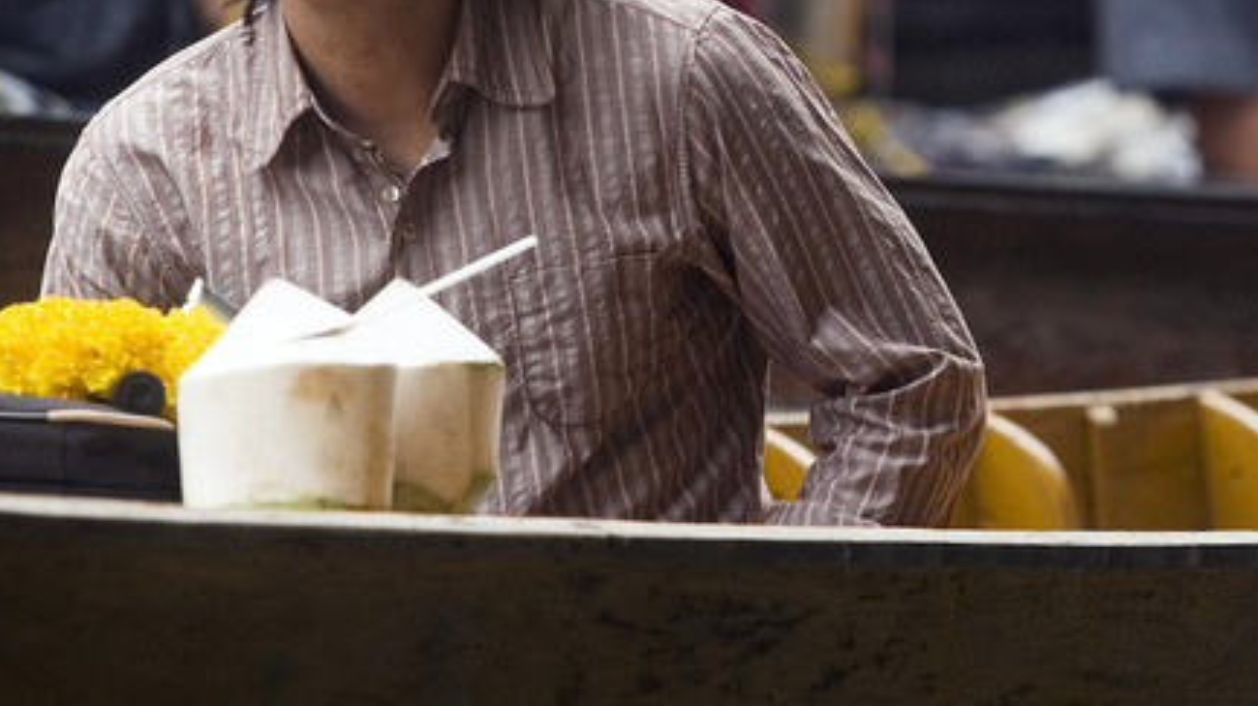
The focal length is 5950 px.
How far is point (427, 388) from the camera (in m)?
4.832
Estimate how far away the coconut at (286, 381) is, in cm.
469.1
